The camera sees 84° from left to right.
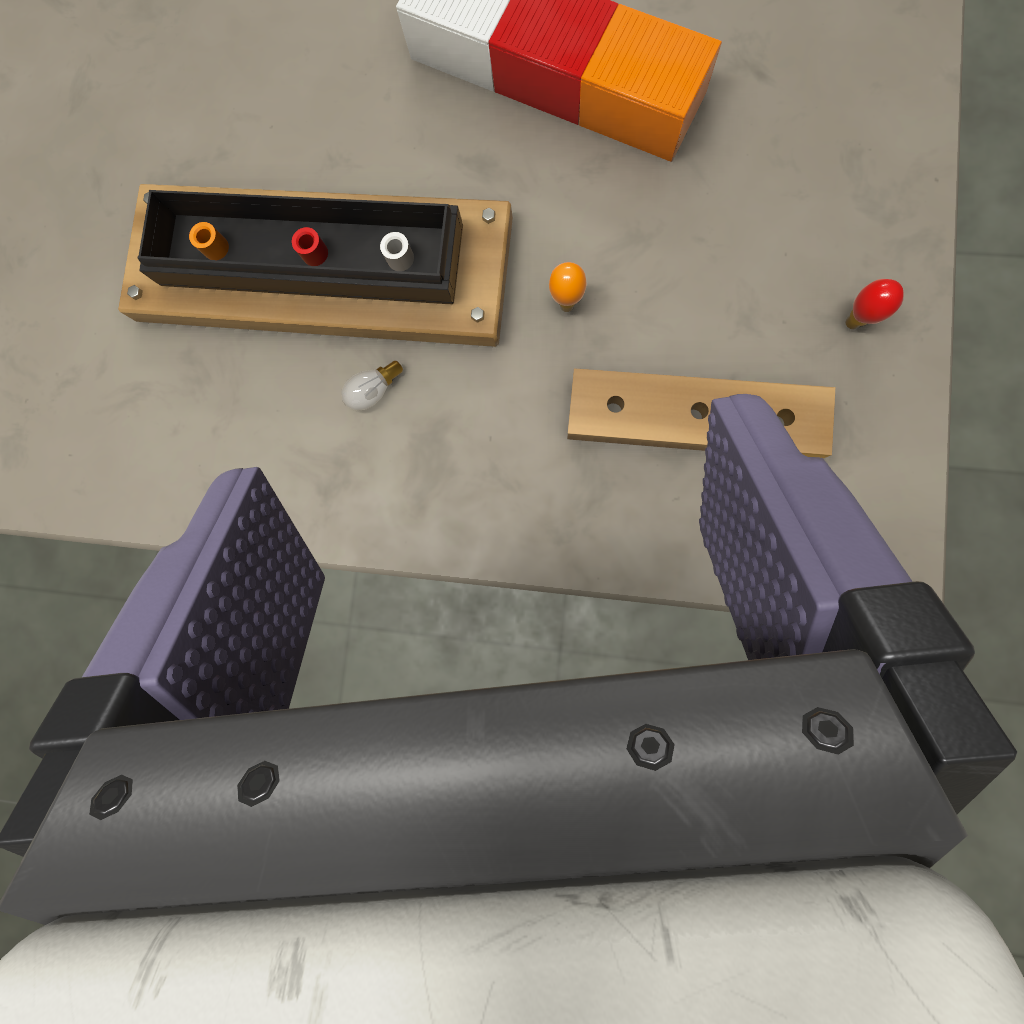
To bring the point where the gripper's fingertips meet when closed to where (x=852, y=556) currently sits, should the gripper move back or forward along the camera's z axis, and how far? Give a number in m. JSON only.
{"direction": "back", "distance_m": 0.051}

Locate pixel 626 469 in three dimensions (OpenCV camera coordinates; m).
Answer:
(0.079, -0.029, 0.395)

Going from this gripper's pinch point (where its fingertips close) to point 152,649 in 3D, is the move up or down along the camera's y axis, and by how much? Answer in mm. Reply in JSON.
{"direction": "down", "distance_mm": 25}

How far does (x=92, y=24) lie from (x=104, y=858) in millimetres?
664

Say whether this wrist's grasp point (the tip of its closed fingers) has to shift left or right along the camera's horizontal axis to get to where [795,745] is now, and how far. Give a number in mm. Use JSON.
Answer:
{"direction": "right", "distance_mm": 33}

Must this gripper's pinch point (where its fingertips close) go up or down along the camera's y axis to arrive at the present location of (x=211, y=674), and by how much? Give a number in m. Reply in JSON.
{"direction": "down", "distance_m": 0.031}

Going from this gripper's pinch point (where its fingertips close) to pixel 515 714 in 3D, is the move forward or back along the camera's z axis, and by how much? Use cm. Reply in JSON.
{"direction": "back", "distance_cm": 6.7}

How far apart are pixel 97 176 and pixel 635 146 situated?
0.419m

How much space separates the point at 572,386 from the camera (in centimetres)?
38.5

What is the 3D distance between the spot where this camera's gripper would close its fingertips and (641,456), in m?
0.282

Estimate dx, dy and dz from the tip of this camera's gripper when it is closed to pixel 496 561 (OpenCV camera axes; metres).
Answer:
(-0.006, 0.037, 0.264)

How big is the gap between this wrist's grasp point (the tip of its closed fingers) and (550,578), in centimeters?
26.6

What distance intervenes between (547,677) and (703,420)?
2.904 ft

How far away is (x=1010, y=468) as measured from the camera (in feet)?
3.718

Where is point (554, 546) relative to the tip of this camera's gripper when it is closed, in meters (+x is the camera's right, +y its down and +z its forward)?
(0.034, 0.027, 0.262)

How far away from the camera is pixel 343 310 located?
1.317ft

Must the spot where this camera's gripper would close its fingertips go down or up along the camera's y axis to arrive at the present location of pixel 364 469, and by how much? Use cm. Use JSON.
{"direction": "up", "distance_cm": 2.7}

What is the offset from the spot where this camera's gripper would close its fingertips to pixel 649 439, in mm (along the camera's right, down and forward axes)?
(95, -45, 246)

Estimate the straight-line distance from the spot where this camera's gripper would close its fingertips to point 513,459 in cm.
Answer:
27.2

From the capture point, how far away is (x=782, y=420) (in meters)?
0.389
